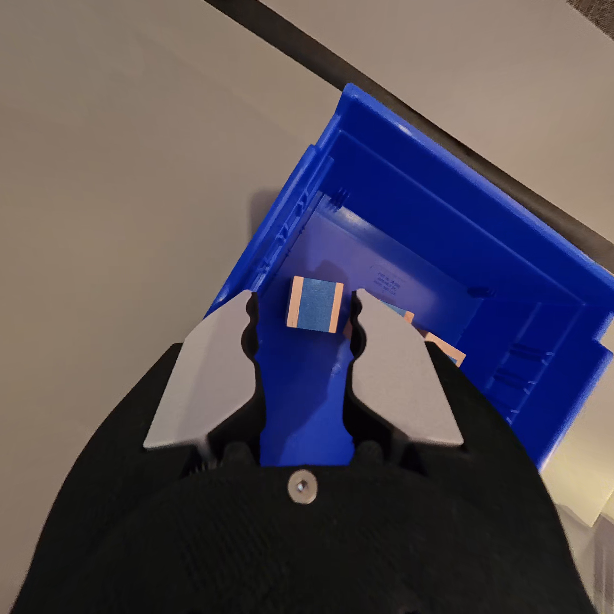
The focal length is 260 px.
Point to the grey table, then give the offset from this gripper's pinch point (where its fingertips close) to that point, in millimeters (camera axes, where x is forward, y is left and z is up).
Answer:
(116, 149), offset (64, 154, 122)

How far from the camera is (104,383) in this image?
0.224 metres

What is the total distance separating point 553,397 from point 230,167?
289mm

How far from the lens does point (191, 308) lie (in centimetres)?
22.6

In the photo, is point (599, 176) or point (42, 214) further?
point (599, 176)

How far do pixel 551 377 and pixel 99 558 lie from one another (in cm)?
23.4

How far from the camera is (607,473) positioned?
11.17 inches

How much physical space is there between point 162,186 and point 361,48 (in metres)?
0.208

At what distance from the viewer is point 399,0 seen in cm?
22.2

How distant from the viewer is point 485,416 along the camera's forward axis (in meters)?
0.068

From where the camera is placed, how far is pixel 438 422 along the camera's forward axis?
66 millimetres

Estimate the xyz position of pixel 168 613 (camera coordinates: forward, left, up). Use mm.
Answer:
(37, 20, -44)

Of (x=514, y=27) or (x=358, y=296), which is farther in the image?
(x=514, y=27)

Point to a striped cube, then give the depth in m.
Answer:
[314, 308], 0.195 m

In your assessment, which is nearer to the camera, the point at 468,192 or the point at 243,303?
the point at 243,303

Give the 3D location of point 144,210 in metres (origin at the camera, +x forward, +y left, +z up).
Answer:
(0.215, 0.136, 0.081)

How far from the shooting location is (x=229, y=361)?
0.085 m

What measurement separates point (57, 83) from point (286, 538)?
1.073ft

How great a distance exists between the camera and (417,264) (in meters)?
0.241
